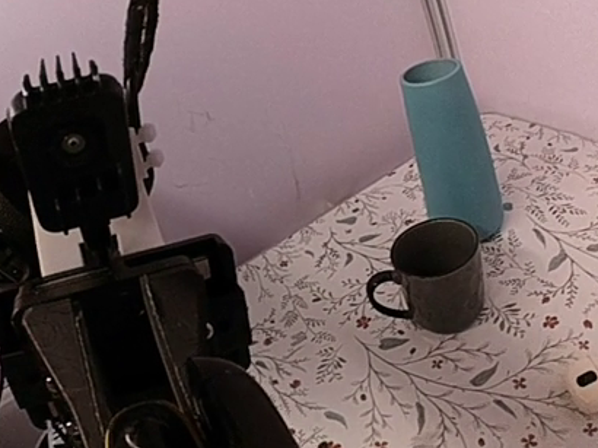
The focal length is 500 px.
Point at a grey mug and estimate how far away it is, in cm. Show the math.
Position in the image: (436, 254)
Edges: (414, 323), (452, 219)
Size in pixels = sqrt((452 - 414)**2 + (323 - 219)**2) = 111 px
Physical size ~ 11.5 cm
Distance from the camera = focal length * physical size / size in pixels = 500 * 11.5 / 111 = 51.8 cm
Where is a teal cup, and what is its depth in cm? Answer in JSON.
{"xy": [448, 137], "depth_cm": 50.6}
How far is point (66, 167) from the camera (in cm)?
14.1
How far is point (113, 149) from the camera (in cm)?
14.4
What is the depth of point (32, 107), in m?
0.126
